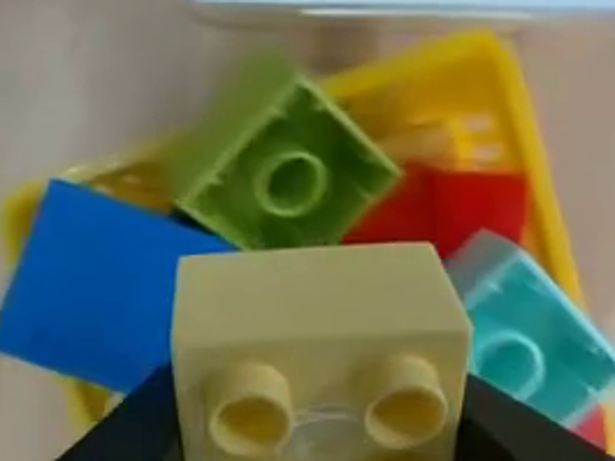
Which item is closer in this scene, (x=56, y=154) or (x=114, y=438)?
(x=114, y=438)

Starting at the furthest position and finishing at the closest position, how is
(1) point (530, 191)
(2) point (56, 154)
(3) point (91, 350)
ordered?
(2) point (56, 154)
(1) point (530, 191)
(3) point (91, 350)

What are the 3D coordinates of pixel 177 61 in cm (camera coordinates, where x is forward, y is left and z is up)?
(20.9, 3.6, 4.6)

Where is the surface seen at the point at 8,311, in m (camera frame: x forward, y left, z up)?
(0.124, 0.051, -0.014)

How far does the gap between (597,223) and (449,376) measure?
16.1cm

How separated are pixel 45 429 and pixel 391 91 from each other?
5.55 inches

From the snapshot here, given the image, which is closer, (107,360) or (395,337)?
(395,337)

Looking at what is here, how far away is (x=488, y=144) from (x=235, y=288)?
96 mm

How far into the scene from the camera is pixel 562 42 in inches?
8.68

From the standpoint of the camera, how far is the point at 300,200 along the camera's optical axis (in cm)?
14.3

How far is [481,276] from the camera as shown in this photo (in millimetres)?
132

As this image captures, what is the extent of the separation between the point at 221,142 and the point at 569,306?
2.62 inches

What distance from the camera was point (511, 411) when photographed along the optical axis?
0.088m

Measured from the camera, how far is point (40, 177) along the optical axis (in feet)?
0.682

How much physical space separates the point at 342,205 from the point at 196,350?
0.234ft

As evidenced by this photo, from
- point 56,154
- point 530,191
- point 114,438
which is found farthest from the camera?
point 56,154

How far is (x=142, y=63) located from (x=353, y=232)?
92mm

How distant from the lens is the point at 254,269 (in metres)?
0.091

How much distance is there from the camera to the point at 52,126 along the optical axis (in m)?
0.207

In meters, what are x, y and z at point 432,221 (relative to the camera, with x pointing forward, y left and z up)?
(0.150, -0.024, 0.002)

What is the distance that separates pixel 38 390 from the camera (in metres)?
0.215

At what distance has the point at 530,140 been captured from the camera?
6.44 inches

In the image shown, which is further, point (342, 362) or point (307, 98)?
point (307, 98)
